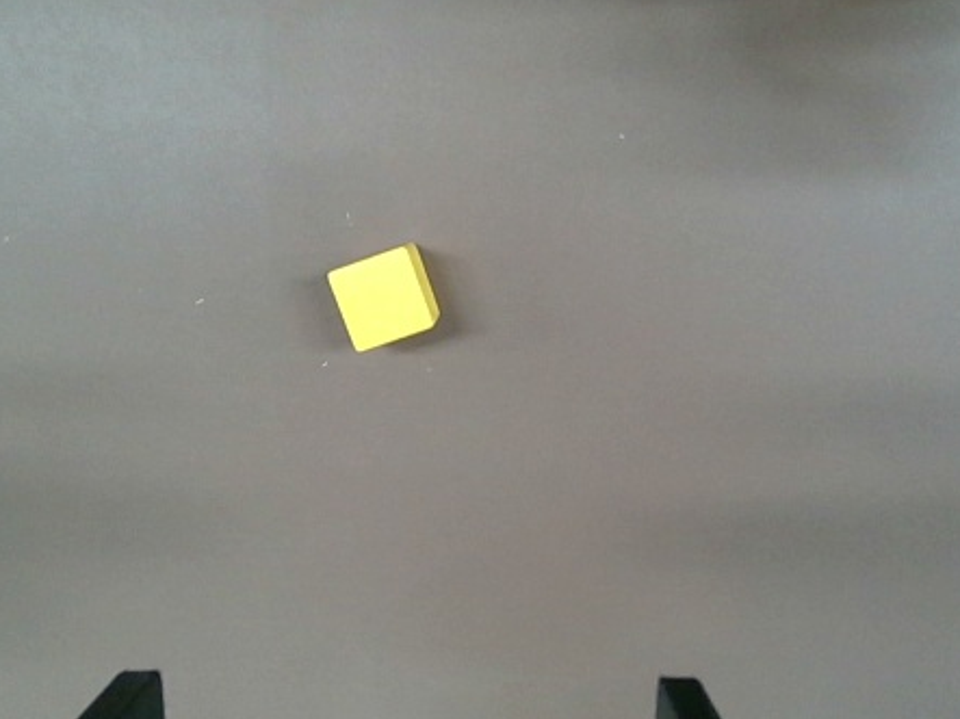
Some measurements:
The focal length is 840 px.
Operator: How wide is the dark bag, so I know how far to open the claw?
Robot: I'd need a view that shows the dark bag, and this one doesn't.
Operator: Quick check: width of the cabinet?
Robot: I'd need a view that shows the cabinet, and this one doesn't.
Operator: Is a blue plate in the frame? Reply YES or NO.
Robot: NO
